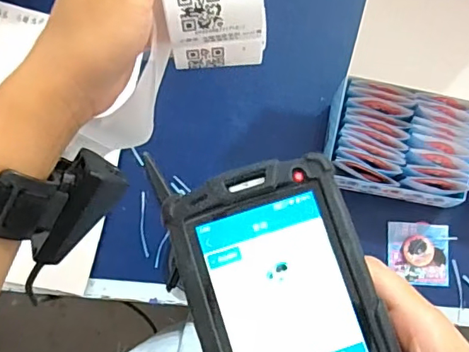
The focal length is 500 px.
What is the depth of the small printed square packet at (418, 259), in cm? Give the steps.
Edge pixels: (418, 222), (418, 286)
True size ≈ 7.0 cm
Apparent size = 286 - 222 = 64 px
Distance from the camera = focal length · true size / apparent size = 500 · 7.0 / 64 = 54.7 cm
